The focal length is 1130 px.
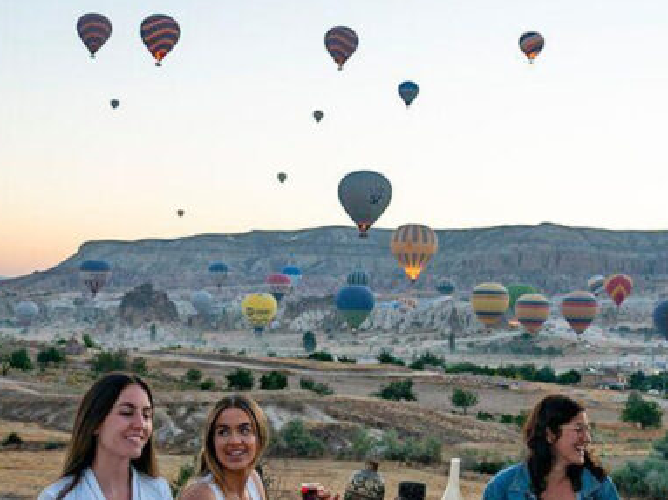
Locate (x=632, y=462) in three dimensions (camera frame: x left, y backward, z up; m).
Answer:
(-7.57, -28.23, -5.43)

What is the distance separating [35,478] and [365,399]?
1686cm

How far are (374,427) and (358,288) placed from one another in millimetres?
40183

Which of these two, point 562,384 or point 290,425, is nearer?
point 290,425

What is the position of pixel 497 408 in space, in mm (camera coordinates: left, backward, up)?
(-6996, -47954, -6791)

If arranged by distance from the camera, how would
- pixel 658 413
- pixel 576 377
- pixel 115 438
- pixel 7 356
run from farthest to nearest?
pixel 576 377, pixel 7 356, pixel 658 413, pixel 115 438

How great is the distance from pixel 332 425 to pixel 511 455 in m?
5.75

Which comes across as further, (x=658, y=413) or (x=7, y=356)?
(x=7, y=356)

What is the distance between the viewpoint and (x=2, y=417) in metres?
37.4

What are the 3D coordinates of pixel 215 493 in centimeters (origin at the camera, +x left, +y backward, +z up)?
(47, -460, -97)

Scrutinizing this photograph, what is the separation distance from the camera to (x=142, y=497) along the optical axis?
14.1 feet

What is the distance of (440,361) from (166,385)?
30986 millimetres

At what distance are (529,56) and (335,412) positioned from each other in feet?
84.8

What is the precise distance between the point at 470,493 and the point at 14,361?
3035cm

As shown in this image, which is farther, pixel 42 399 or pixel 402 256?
pixel 402 256

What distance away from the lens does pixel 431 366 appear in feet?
225

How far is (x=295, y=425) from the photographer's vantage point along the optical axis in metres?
33.0

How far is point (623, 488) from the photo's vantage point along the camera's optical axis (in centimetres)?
2666

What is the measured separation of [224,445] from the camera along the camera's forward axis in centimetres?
464

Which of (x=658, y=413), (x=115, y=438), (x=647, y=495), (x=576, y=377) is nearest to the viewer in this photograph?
(x=115, y=438)

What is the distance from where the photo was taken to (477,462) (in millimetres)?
30576

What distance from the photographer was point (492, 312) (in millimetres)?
76874
